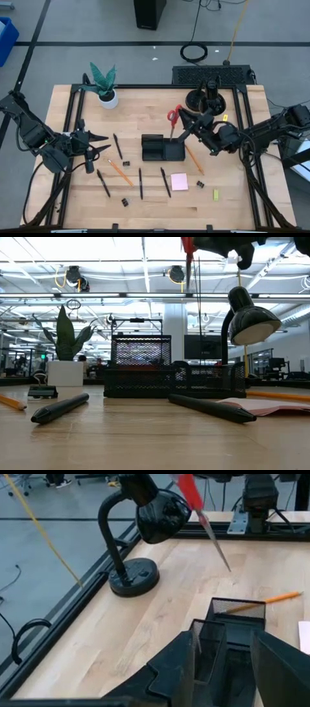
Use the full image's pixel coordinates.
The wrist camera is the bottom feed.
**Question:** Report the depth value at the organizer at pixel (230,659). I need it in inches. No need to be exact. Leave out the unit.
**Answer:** 17

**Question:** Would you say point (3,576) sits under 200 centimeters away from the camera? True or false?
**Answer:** false

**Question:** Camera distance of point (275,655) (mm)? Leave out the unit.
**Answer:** 75

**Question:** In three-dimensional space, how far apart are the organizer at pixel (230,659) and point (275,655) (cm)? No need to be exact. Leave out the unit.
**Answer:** 39

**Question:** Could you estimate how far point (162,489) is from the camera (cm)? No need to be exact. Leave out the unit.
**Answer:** 55

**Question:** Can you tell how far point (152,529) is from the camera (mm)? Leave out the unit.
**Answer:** 570

